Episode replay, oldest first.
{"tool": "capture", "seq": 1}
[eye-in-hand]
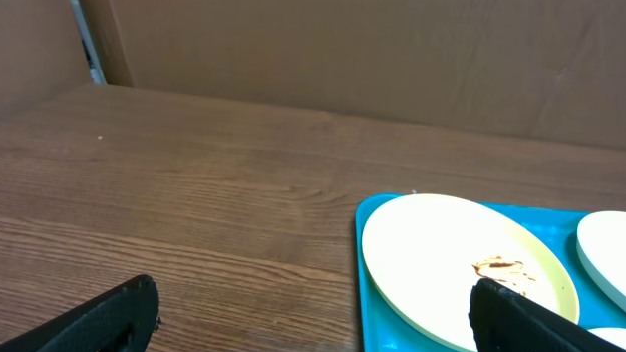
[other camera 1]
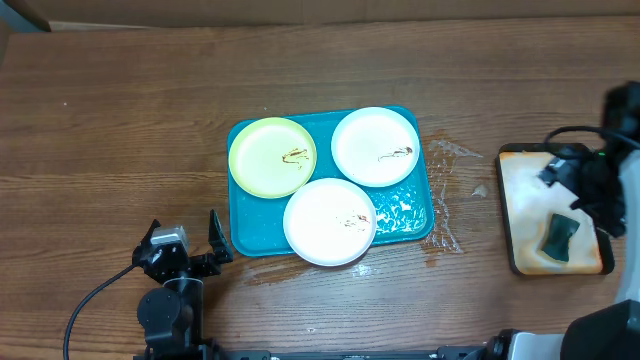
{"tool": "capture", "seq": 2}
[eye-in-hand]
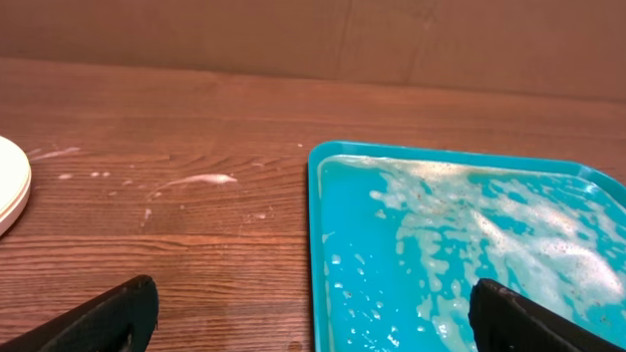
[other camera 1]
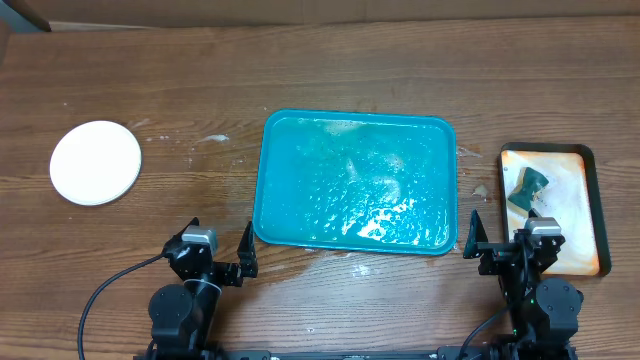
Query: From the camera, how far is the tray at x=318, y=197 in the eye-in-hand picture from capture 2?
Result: 0.345 meters
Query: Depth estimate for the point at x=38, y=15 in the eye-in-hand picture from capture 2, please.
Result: 0.509 meters
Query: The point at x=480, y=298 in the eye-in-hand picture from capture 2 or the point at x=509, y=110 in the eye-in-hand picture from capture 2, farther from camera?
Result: the point at x=509, y=110 in the eye-in-hand picture from capture 2
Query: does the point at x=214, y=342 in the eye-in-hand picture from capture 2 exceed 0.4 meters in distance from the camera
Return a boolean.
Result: false
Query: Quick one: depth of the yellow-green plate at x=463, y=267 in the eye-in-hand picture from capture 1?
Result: 0.310 meters
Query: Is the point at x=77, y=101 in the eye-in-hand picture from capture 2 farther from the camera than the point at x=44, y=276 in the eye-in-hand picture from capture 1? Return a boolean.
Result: true
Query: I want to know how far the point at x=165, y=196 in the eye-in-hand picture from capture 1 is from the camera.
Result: 0.375 meters
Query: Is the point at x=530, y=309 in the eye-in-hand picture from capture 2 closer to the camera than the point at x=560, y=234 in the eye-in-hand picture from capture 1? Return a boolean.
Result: true
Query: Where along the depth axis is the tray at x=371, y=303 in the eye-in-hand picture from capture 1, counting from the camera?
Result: 0.275 meters
